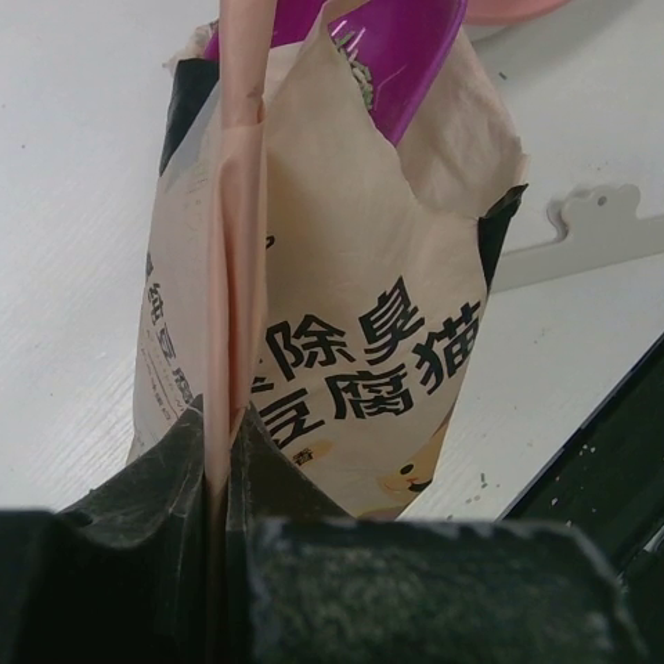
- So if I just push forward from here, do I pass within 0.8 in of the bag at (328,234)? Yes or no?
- no
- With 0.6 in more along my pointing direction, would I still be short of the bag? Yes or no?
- yes
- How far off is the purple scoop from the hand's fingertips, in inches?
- ~4.2 in
